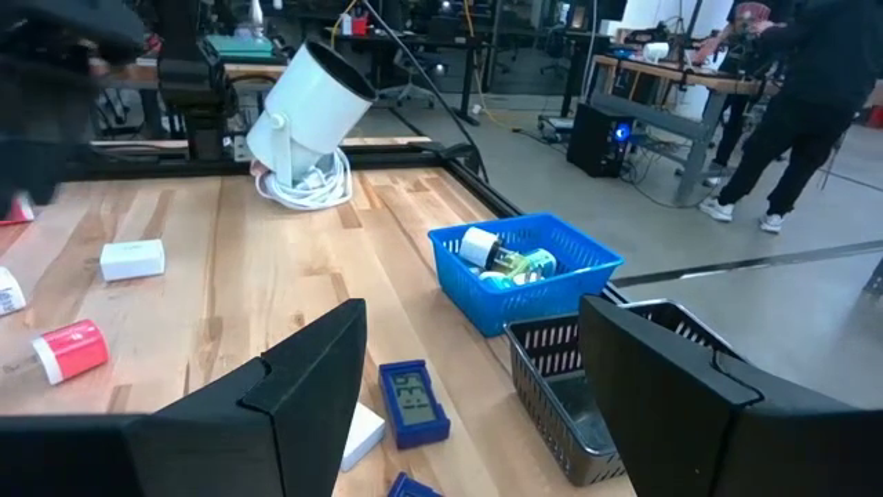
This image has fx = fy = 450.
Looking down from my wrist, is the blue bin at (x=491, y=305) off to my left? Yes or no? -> no
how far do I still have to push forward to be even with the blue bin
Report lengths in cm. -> 23.0
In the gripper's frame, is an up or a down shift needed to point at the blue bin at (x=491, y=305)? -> down
